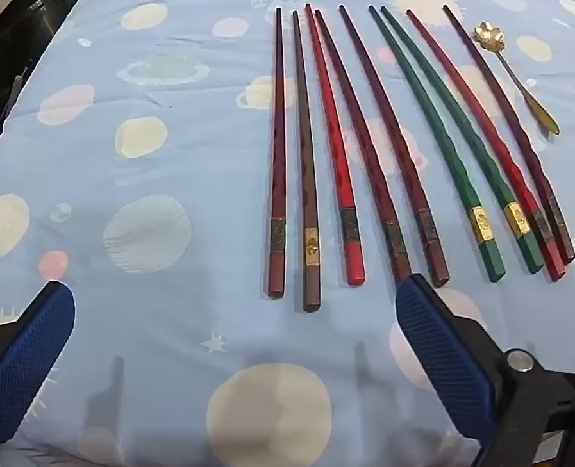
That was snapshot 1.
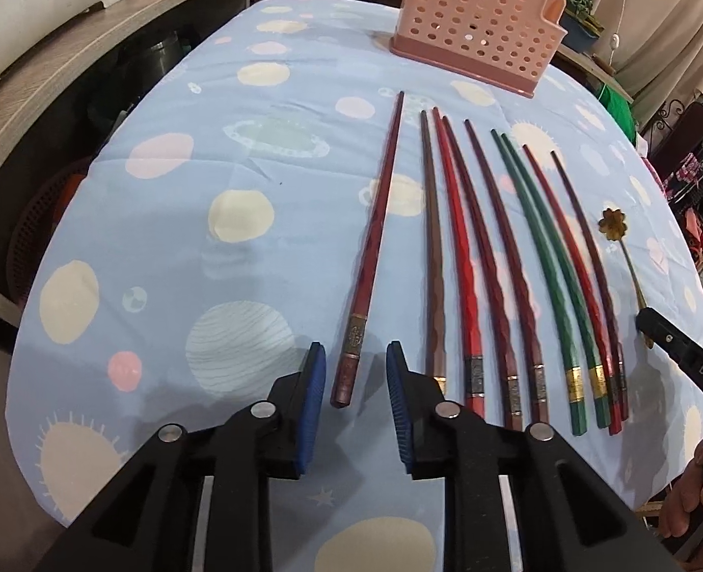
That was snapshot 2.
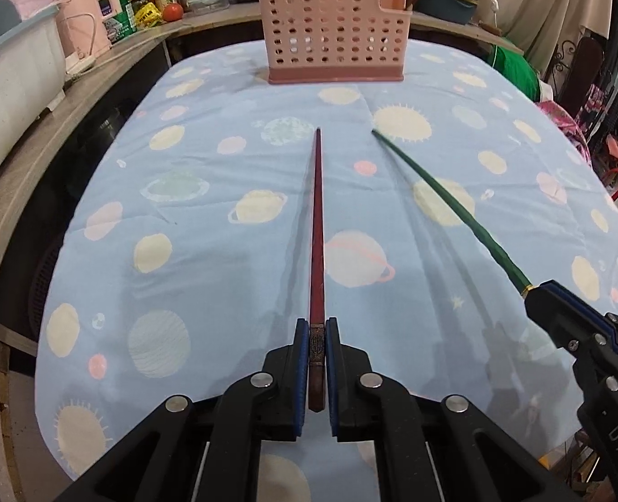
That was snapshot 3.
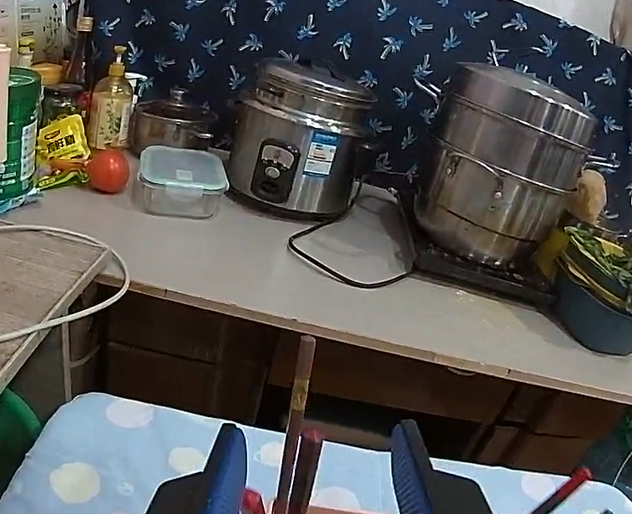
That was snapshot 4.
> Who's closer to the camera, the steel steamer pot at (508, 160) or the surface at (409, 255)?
the steel steamer pot at (508, 160)
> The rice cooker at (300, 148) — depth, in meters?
0.861m
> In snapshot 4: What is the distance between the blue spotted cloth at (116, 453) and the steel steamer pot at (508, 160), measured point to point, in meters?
0.690m
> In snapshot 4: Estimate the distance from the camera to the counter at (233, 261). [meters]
0.745m
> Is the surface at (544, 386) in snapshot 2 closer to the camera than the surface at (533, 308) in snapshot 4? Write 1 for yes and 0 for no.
1
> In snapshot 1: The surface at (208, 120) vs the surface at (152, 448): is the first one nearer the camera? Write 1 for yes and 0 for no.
0
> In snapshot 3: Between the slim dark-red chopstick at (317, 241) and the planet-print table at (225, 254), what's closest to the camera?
the slim dark-red chopstick
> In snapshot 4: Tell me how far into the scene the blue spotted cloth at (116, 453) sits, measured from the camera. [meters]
0.429m
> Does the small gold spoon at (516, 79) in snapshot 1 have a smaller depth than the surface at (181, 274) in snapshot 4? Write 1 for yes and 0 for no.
1
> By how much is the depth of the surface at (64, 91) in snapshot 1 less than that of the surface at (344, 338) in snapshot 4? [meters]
0.397m
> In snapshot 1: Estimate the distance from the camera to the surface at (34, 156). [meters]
0.228m
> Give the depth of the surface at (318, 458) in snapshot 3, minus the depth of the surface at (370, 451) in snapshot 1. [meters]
-0.030m
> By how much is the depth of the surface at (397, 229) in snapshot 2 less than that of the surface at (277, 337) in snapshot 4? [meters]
0.629m
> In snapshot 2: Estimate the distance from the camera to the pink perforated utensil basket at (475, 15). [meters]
0.210m
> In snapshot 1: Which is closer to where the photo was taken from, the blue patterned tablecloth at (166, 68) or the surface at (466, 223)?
the surface at (466, 223)
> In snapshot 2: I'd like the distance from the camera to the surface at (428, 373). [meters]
0.134m
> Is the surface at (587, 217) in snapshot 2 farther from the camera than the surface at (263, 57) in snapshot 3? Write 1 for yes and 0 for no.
0
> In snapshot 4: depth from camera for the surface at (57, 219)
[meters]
0.726m
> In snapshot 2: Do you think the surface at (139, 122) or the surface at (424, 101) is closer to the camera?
the surface at (139, 122)
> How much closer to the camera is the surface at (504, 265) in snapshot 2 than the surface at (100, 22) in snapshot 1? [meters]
0.136m
